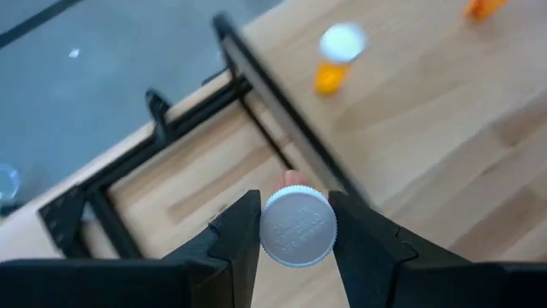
Operator: What distance separates the spot at (211, 135) from the camera?
[a] 32.7 inches
[b] 3.4 inches
[c] 7.2 inches
[d] 15.3 inches
Robot: [d]
Operator: Does the gap between the lens and the spot at (248, 207) exceed 6.2 inches?
[a] Yes
[b] No
Robot: [b]
Operator: Report the depth value at the small bottle near (297, 225).
[a] 15.0 inches
[b] 30.6 inches
[c] 3.6 inches
[d] 7.4 inches
Robot: [c]
Operator: Is the spot at (191, 230) less than 27 inches out from the lens?
[a] Yes
[b] No
Robot: [a]
Operator: From the spot at (248, 207), how far is the spot at (191, 230)?
[a] 17.7 inches
[b] 12.0 inches
Robot: [b]
